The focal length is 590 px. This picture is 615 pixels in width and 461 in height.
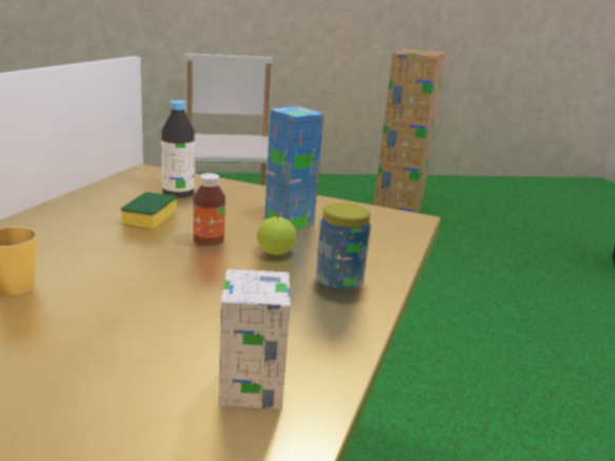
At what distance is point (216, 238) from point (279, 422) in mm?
440

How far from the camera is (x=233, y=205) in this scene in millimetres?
1158

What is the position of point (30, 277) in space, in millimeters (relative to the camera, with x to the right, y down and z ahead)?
(-378, 65, 780)

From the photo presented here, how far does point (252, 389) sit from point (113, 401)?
144 millimetres

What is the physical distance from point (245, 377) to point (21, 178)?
0.680m

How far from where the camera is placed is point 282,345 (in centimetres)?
57.7

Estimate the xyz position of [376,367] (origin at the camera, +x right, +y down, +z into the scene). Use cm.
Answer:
(8.0, 16.0, 69.4)

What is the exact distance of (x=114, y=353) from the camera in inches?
26.40

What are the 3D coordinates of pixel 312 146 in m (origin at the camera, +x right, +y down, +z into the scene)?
(0.008, -0.147, 1.024)

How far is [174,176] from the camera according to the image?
1.157 m

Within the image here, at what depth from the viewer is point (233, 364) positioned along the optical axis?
583mm

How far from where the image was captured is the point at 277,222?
3.065ft

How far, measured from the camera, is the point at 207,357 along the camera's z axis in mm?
680

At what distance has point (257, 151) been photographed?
266.7 cm

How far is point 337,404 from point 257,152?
2113 millimetres

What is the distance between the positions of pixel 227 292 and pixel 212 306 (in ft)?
0.735

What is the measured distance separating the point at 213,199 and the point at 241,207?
8.42 inches

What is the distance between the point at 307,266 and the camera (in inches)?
36.51
